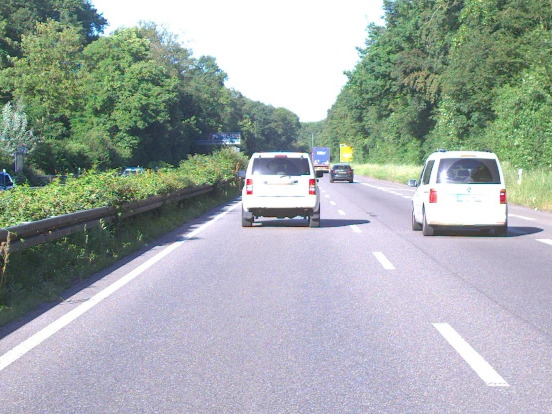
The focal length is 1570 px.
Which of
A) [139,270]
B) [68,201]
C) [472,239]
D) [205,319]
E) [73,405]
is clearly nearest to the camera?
[73,405]

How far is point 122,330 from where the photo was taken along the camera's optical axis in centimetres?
1416

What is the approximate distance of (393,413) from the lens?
31.7 feet

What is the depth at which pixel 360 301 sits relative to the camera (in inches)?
689

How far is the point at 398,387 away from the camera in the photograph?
424 inches

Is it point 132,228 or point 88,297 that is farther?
point 132,228

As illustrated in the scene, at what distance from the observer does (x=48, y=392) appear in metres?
10.4

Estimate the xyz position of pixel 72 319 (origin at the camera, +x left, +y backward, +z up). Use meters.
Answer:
(1.95, -15.03, -1.07)

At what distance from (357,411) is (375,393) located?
33.9 inches

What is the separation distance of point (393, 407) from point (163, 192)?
23.8 meters

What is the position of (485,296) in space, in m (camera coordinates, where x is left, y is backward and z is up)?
(-2.45, -18.35, -1.04)

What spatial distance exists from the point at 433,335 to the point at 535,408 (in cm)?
409

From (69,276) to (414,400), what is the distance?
10.1 meters

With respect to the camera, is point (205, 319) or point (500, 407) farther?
point (205, 319)

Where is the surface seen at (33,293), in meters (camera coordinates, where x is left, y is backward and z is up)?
(2.54, -16.50, -0.90)

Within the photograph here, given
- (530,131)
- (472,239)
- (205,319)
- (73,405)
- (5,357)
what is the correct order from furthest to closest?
(530,131) > (472,239) > (205,319) > (5,357) > (73,405)

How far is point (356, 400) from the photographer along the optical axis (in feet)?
33.2

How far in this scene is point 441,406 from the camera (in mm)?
10077

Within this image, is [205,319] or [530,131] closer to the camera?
[205,319]

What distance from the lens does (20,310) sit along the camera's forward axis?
15.4 meters

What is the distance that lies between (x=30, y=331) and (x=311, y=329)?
2.56 meters

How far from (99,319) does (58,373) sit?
3780 millimetres

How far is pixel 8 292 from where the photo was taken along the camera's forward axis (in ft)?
52.1
